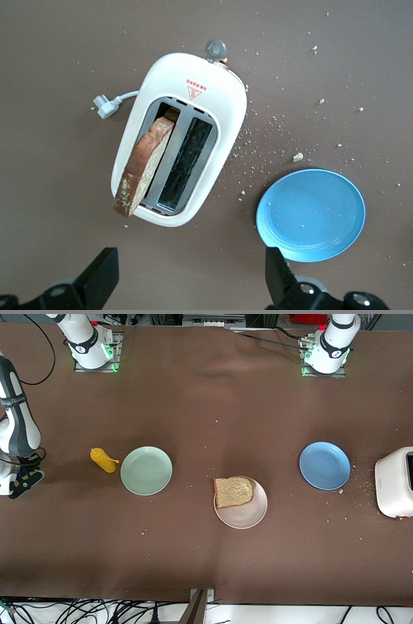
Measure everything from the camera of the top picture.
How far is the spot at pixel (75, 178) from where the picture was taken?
51.2 cm
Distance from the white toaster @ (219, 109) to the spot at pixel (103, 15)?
29.0 cm
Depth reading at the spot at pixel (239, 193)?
48.9 cm
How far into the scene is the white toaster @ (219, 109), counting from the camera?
28.3 cm
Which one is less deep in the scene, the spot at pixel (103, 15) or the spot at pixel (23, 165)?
The spot at pixel (103, 15)
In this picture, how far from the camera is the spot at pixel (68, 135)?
48.3 cm
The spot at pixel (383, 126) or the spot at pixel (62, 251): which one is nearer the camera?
The spot at pixel (383, 126)
